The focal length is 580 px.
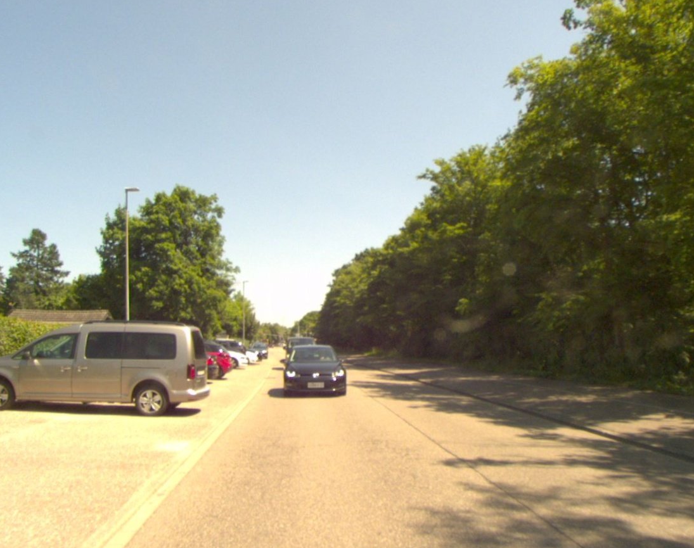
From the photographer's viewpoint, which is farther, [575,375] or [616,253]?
[575,375]

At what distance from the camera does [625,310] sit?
62.3 feet

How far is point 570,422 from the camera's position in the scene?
11.6 m

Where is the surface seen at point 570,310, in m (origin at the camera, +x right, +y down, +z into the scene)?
(8.44, 1.50, 22.58)

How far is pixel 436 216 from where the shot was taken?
43.6 meters

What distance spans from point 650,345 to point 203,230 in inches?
1584

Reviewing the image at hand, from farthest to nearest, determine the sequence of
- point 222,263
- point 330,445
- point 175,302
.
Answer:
1. point 222,263
2. point 175,302
3. point 330,445

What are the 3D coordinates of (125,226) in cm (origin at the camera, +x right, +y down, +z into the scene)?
(-1894, -392, 4884)

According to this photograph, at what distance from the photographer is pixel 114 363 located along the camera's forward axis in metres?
10.9

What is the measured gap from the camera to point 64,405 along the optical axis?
417 inches

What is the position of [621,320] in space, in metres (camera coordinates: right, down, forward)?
(9.30, 1.67, 20.32)

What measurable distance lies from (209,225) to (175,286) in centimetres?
662

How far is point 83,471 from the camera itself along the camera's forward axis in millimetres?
6657

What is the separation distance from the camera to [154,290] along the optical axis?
4509 cm

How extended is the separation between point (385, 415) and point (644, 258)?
10.8 metres

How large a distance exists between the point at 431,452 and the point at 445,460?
495 millimetres

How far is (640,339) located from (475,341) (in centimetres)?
1678

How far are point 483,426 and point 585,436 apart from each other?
5.87 feet

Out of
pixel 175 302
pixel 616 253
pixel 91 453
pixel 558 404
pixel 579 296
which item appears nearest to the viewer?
pixel 91 453

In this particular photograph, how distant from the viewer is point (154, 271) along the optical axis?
45.5 m

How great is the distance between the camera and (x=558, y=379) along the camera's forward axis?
21.0 metres

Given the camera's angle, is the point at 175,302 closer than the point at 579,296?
No
